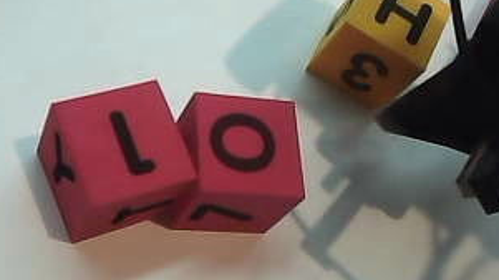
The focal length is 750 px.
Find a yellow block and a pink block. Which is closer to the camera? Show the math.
Yellow block: pixel (380, 38), depth ≈ 39.1 cm
Pink block: pixel (111, 151), depth ≈ 31.8 cm
Depths: 31.8 < 39.1
Closer to the camera: pink block
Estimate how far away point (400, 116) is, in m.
0.387
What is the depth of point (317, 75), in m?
0.431
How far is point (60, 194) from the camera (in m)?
0.341
